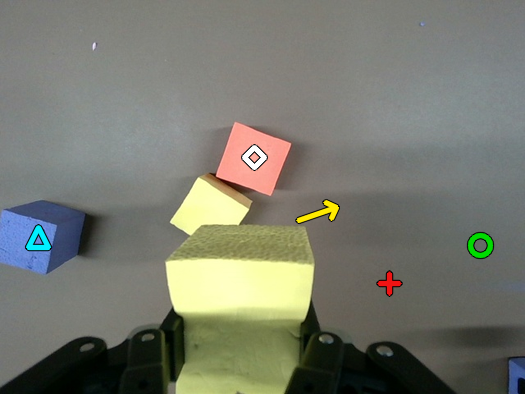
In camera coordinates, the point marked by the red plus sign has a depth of 415 millimetres.
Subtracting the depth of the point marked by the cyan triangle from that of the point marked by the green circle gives 64 millimetres.
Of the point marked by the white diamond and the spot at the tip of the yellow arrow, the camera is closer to the point marked by the white diamond.
